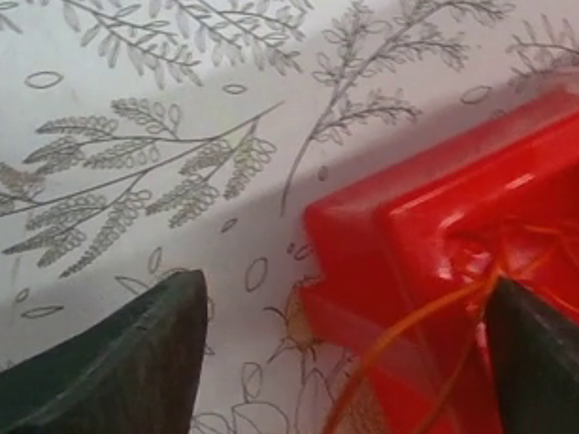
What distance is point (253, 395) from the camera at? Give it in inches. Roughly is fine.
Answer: 8
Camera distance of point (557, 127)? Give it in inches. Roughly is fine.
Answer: 5
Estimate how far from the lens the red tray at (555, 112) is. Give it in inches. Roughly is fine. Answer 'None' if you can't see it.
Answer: 6
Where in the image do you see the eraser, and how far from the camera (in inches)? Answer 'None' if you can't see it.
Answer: None
